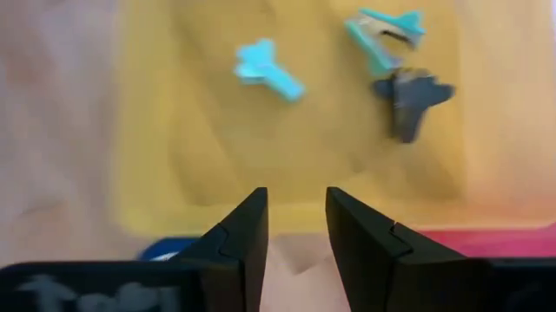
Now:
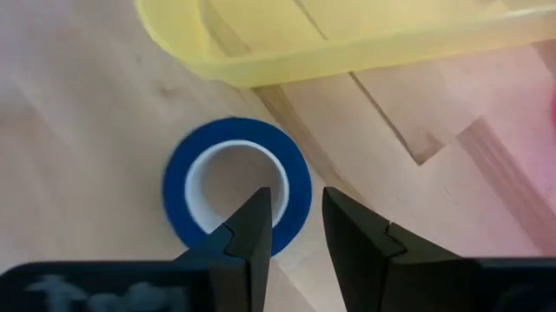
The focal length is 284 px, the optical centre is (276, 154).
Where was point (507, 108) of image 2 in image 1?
hidden
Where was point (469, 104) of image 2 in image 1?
hidden
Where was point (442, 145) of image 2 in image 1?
[313, 263]
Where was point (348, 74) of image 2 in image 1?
hidden
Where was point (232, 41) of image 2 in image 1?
[187, 175]
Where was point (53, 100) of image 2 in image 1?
[71, 194]
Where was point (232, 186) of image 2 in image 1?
hidden
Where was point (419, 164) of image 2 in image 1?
[295, 273]
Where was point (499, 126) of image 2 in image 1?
hidden
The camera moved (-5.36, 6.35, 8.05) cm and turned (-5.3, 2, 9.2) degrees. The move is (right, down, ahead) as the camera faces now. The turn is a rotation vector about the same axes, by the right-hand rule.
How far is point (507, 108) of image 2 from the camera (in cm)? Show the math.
Same point in image 1: hidden, so can't triangulate
Depth by eye ≈ 14.7 cm
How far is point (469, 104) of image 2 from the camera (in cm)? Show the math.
Same point in image 1: hidden, so can't triangulate
Depth by eye ≈ 14.6 cm
